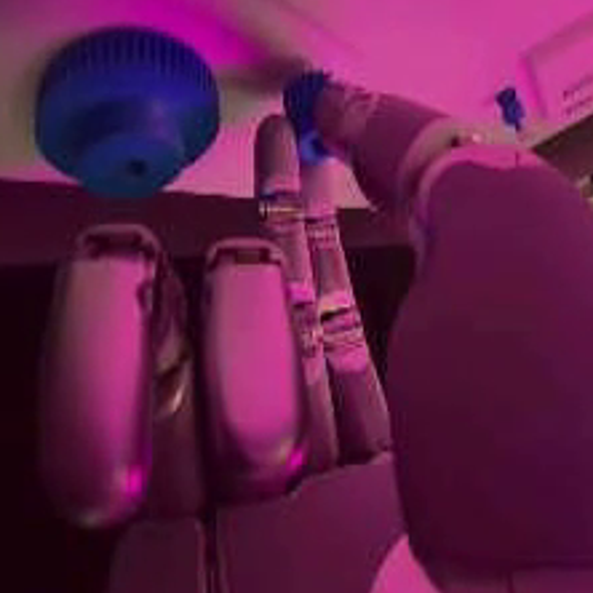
<question>How far does the camera sit from point 97,54? Use centimetres. Leave out the unit.</question>
<answer>8.5</answer>
<question>For this image, is point 415,86 less than 7 centimetres away from the camera?</question>
<answer>nope</answer>
<question>Point 319,46: less than 6 centimetres from camera?</question>
<answer>nope</answer>
<question>What's the distance to point 193,78 from the camera position? Use centimetres. Leave out the unit.</question>
<answer>10.2</answer>
<question>Please report the distance between the lens and point 418,33. Use centimetres. Leave out the unit.</question>
<answer>11.0</answer>
<question>What distance is point 239,70 from the camera at? Use centimetres. Leave out the unit.</question>
<answer>11.4</answer>
